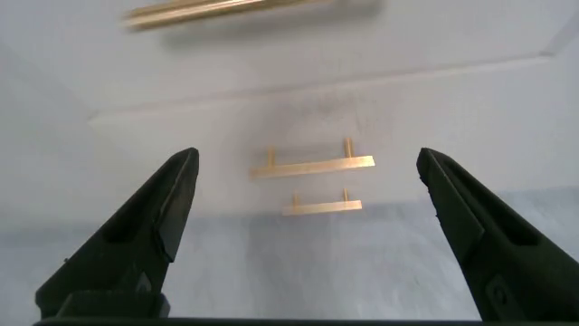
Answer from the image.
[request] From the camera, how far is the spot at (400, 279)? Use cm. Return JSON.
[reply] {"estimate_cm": 68.3}
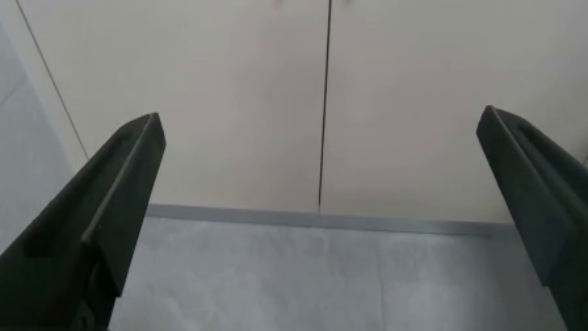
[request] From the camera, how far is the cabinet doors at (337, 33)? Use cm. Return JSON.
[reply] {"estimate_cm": 52.4}
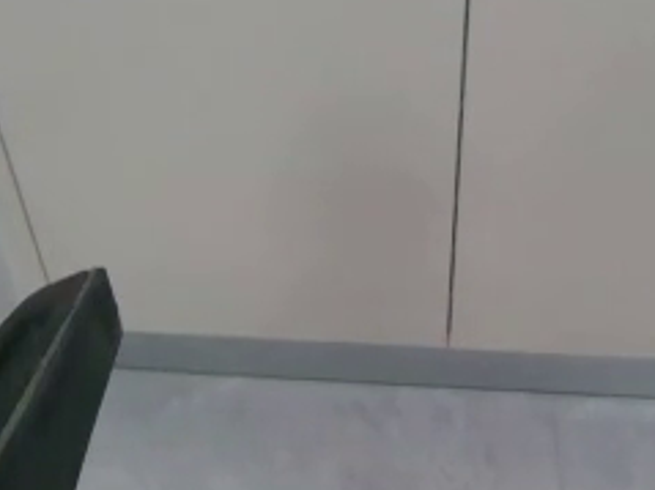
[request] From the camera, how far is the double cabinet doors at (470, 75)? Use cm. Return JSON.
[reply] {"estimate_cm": 72.0}
